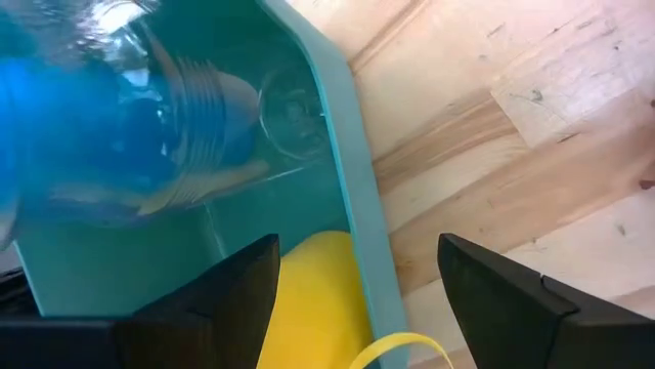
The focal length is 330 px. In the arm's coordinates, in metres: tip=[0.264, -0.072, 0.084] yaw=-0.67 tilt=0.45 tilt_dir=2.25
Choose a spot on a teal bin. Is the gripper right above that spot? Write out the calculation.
Teal bin: at (348, 154)
Going straight down, the gripper lands at: (418, 181)
Error right in the picture ≈ -0.017 m
Error up in the picture ≈ 0.025 m
Picture right, in the arm's axes = (cos(yaw), sin(yaw)) = (cos(-0.67), sin(-0.67)) = (0.784, -0.621)
Picture up, in the arm's axes = (-sin(yaw), cos(yaw)) = (0.621, 0.784)
Move = error right × picture right + error up × picture up = -0.017 × (0.784, -0.621) + 0.025 × (0.621, 0.784) = (0.002, 0.030) m
New position = tip + move = (0.264, -0.072) + (0.002, 0.030) = (0.266, -0.042) m
Length of the move = √(0.002² + 0.030²) = 0.030 m
Lined up (within 0.02 m)? 0.030 ≥ 0.02, so no
